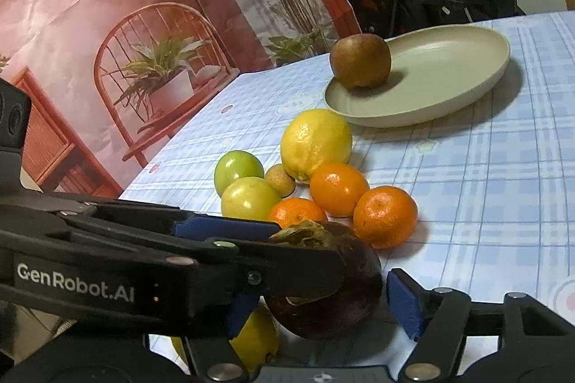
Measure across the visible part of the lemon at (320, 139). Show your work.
True span: about 5.6 cm
Opposite edges: (281, 160), (348, 125)
Apparent span = sqrt((348 - 281)^2 + (160 - 125)^2) = 76 px
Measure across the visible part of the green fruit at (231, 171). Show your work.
True span: about 4.2 cm
Opposite edges: (214, 179), (257, 159)
Apparent span = sqrt((257 - 214)^2 + (179 - 159)^2) = 47 px
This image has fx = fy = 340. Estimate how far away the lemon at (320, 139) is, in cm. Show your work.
Depth = focal length * true span / apparent span = 340 * 5.6 / 76 = 25.1 cm
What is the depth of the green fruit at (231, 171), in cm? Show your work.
Depth = focal length * true span / apparent span = 340 * 4.2 / 47 = 30.4 cm
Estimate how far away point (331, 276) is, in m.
0.12
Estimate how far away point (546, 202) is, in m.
0.17
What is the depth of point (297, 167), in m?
0.24
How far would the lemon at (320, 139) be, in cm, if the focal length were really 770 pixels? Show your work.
Depth = focal length * true span / apparent span = 770 * 5.6 / 76 = 56.7 cm
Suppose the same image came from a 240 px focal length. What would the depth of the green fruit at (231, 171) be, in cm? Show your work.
Depth = focal length * true span / apparent span = 240 * 4.2 / 47 = 21.4 cm
